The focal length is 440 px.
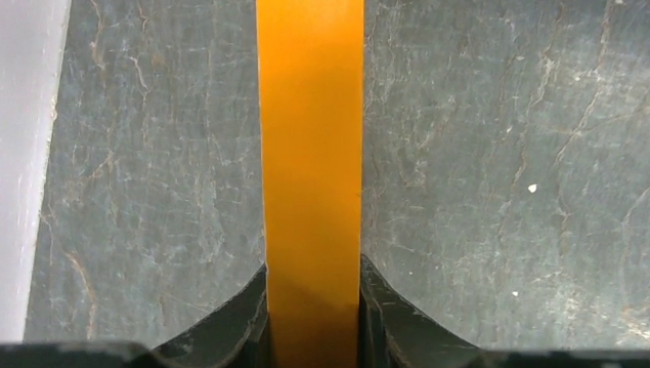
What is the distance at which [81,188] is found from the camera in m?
0.57

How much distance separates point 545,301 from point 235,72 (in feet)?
1.23

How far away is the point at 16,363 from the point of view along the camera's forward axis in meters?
0.03

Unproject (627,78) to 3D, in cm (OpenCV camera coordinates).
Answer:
(24.1, -8.4, 35.3)

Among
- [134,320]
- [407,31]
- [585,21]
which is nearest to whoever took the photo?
[585,21]

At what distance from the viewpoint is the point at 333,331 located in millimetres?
94

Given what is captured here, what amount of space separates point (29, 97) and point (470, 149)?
525 millimetres

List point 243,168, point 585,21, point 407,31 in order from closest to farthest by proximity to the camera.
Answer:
point 585,21
point 407,31
point 243,168

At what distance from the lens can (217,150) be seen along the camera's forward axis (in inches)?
19.33

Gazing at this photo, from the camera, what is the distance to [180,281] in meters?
0.53

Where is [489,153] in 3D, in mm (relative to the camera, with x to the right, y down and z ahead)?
(146, -27, 395)

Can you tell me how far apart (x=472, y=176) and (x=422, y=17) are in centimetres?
14.9

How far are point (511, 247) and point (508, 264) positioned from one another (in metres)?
0.02

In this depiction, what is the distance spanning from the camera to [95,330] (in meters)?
0.59

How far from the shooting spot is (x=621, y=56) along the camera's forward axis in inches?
13.88

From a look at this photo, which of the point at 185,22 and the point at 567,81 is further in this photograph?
the point at 185,22

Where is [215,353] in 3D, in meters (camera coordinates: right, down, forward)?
(-0.017, 0.027, 0.068)

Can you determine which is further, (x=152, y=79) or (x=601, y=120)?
(x=152, y=79)

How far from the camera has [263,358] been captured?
8.4 centimetres

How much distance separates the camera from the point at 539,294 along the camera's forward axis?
395 millimetres

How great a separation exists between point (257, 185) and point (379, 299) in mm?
391

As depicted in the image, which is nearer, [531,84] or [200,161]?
[531,84]

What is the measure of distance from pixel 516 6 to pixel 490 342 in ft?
0.99
